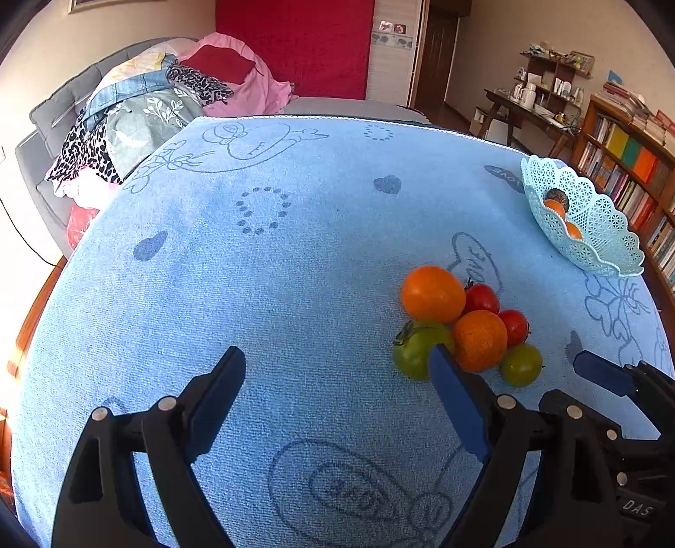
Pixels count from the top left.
Is the desk at (530,108) out past 60 cm from the camera? Return a boolean.
True
Distance from camera: which is greater, the surface at (155,183) or the green tomato at (415,350)?
The surface at (155,183).
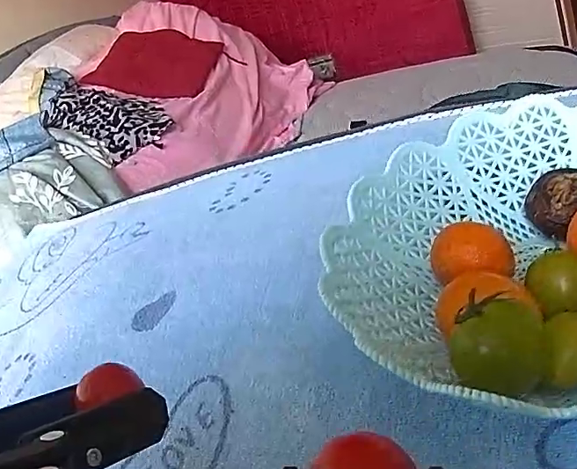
Is the surface at (32,248) out past 100 cm from the camera? Return a boolean.
False
Distance from camera: which is greater, the surface at (500,35) or the surface at (10,146)?
The surface at (500,35).
